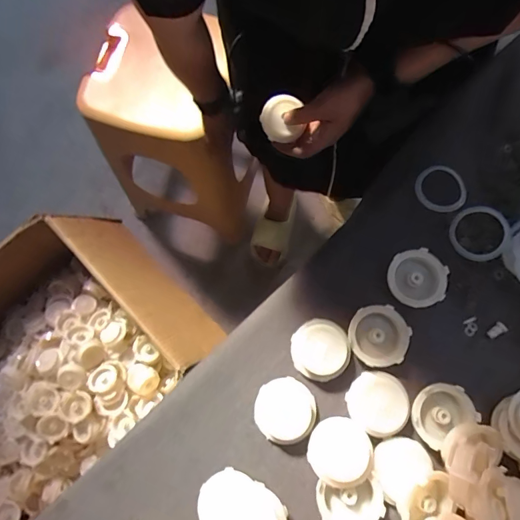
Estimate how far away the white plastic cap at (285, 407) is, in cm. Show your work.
Endpoints: (286, 376), (286, 445)
Physical size ≈ 6.2 cm
Size in the image = 445 - 376 = 69 px
Focal length ≈ 390 px
Distance from the camera = focal length · physical size / size in the image = 390 · 6.2 / 69 = 35.0 cm
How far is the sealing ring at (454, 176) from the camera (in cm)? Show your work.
Endpoints: (414, 189), (466, 189)
Physical size ≈ 5.4 cm
Size in the image = 466 - 414 = 52 px
Distance from the camera = focal length · physical size / size in the image = 390 · 5.4 / 52 = 40.5 cm
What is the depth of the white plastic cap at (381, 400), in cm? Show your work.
Endpoints: (377, 371), (377, 438)
Physical size ≈ 6.0 cm
Size in the image = 438 - 371 = 67 px
Distance from the camera = focal length · physical size / size in the image = 390 · 6.0 / 67 = 34.9 cm
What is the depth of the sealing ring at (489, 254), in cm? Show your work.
Endpoints: (448, 233), (509, 233)
Physical size ≈ 5.9 cm
Size in the image = 509 - 448 = 61 px
Distance from the camera = focal length · physical size / size in the image = 390 · 5.9 / 61 = 37.7 cm
